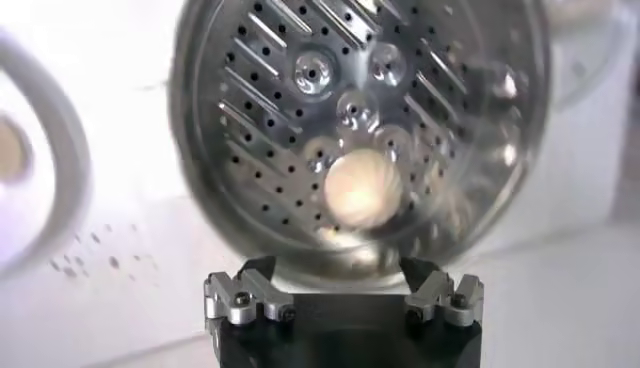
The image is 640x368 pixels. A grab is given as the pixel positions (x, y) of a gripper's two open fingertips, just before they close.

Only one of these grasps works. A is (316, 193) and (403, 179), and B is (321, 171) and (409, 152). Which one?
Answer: A

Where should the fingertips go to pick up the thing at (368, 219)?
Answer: [[330, 222], [393, 153]]

